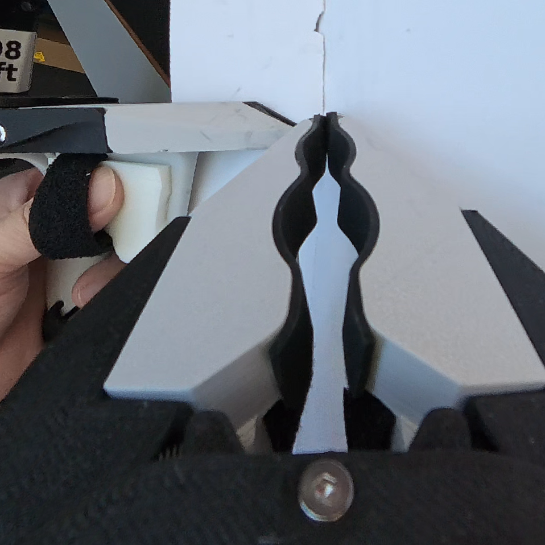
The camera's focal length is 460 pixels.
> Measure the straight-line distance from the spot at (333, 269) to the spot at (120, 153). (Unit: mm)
81 mm
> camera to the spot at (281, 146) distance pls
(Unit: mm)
116 mm
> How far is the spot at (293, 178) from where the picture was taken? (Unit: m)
0.105 m
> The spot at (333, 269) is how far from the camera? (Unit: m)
0.155 m
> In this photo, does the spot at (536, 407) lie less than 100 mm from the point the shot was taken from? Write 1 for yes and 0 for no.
1
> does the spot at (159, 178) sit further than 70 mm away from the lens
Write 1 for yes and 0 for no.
1
